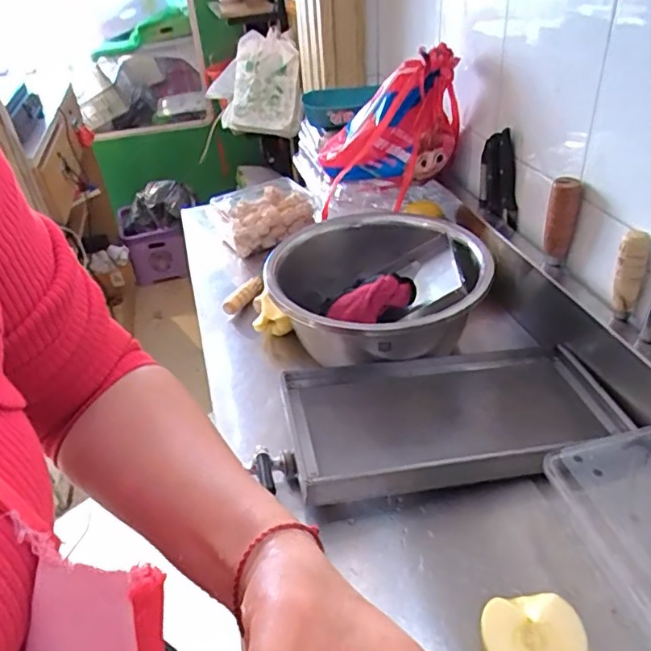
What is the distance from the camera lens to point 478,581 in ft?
1.611

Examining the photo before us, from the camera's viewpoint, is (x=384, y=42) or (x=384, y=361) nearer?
(x=384, y=361)

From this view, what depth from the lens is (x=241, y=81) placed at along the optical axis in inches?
81.50

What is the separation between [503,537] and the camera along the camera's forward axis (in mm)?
530

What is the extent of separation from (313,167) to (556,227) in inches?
21.49

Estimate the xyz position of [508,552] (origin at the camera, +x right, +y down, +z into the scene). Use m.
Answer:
(0.166, 0.205, 0.516)

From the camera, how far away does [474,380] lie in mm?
659

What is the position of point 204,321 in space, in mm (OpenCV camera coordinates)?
(-185, -7, 873)

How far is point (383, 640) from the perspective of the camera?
0.194 meters

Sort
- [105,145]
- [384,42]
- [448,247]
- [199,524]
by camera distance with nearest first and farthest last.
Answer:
[199,524], [448,247], [384,42], [105,145]

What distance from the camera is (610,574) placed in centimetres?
47.8

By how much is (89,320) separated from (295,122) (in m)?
1.772

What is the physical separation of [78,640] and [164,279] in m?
2.295

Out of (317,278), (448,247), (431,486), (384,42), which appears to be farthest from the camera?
(384,42)

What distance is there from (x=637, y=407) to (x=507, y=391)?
5.13 inches

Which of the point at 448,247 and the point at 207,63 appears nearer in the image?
the point at 448,247

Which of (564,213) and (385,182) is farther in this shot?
(385,182)

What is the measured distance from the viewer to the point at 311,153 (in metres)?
1.118

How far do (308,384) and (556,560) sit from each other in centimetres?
29.6

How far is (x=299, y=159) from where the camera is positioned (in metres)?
1.163

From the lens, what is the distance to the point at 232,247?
988 millimetres

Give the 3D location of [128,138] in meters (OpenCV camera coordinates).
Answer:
(-0.833, -0.788, 2.413)

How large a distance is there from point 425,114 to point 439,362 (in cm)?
41.8
